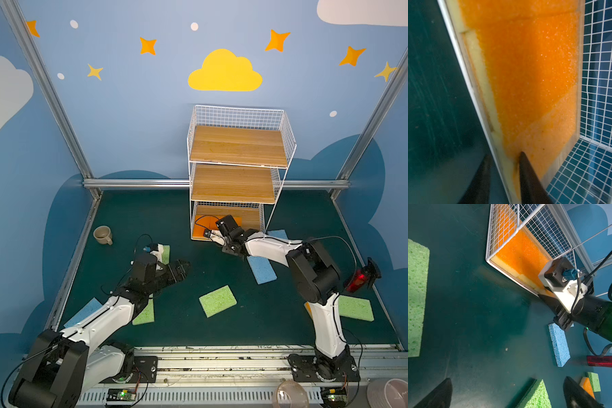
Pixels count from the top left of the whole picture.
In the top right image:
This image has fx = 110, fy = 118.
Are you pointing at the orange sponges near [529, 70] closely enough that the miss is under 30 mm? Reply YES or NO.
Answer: NO
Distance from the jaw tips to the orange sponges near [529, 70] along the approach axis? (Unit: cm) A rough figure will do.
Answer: 3 cm
